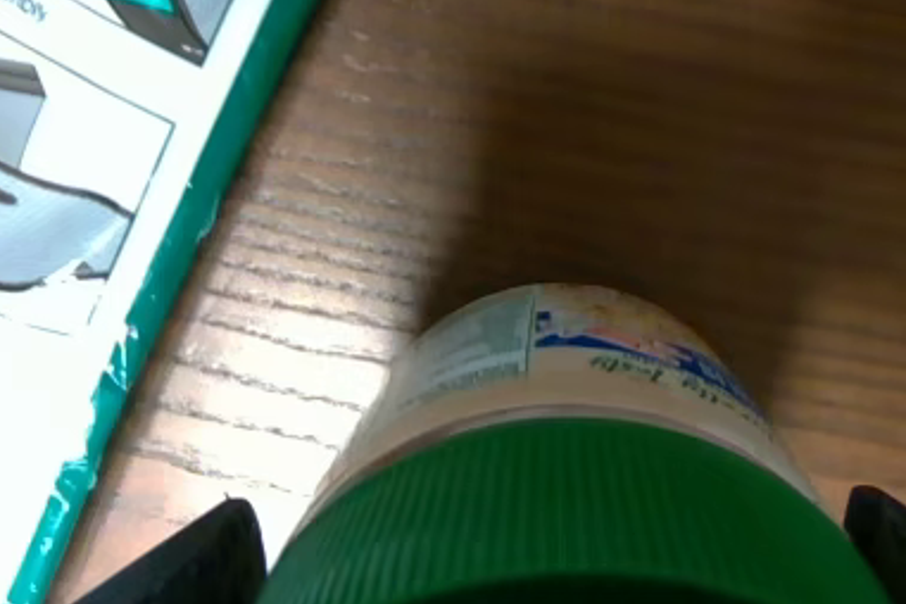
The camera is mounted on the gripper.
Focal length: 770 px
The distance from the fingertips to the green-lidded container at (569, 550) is 4 cm.
